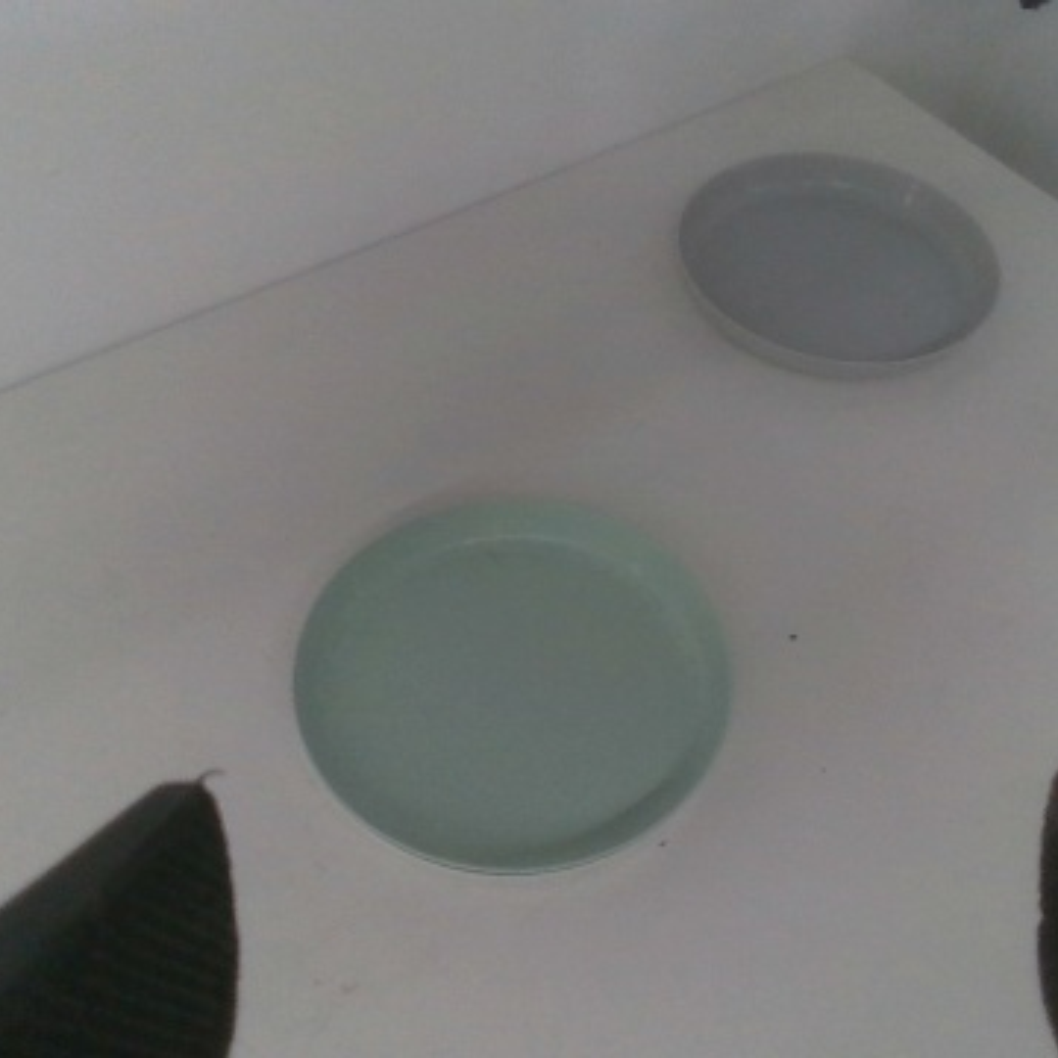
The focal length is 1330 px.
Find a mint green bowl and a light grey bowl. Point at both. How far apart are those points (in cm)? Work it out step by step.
Mint green bowl: at (509, 648), depth ≈ 59.0 cm
Light grey bowl: at (841, 274), depth ≈ 76.2 cm
Offset across the image ≈ 26.7 cm
Depth offset = 76.2 − 59.0 = 17.2 cm
Straight-line distance = √(offset across the image² + depth offset²) = √(26.7² + 17.2²) = 31.8 cm
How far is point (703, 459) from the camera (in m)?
0.673
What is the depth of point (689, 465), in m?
0.669
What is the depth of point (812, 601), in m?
0.621
